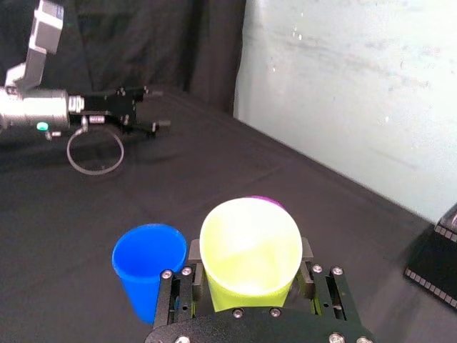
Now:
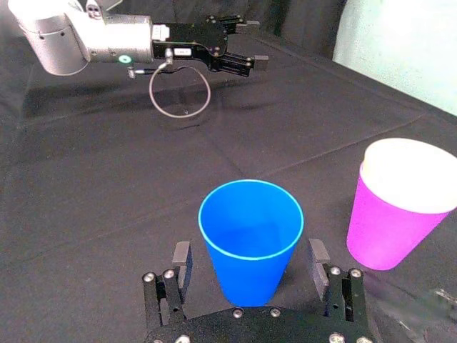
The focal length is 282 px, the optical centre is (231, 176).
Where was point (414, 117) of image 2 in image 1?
[285, 162]
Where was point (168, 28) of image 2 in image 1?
[83, 100]
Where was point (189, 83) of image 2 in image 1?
[105, 138]
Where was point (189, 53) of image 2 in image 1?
[103, 121]
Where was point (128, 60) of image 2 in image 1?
[46, 127]
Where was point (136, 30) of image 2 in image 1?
[53, 103]
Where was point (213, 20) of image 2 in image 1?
[123, 92]
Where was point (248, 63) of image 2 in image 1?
[154, 129]
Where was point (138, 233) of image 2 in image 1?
[61, 277]
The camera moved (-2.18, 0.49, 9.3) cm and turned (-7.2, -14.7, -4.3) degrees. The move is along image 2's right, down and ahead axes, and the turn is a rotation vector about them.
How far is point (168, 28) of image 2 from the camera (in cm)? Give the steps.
Match in image 1: (83, 100)
Lens distortion: small
Without the rotation = (83, 100) rotated by (7.2, 14.7, 4.3) degrees = (169, 61)
Shift in y = 61 − 28 = 33 px
Pixels from centre = 61 − 176 = -115 px
Depth = (focal length × move down − pixels from centre × move ahead) ÷ shift = (282 × 0.49 − (-115) × 9.3) ÷ 33 = (138.18 − (-1069.5)) ÷ 33 = 1207.68 ÷ 33 = 36.6 cm
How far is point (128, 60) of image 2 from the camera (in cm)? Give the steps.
Match in image 1: (46, 127)
Lens distortion: small
Without the rotation = (46, 127) rotated by (7.2, 14.7, 4.3) degrees = (137, 87)
Shift in y = 87 − 60 = 27 px
Pixels from centre = 87 − 176 = -89 px
Depth = (focal length × move down − pixels from centre × move ahead) ÷ shift = (282 × 0.49 − (-89) × 9.3) ÷ 27 = (138.18 − (-827.7)) ÷ 27 = 965.88 ÷ 27 = 35.8 cm
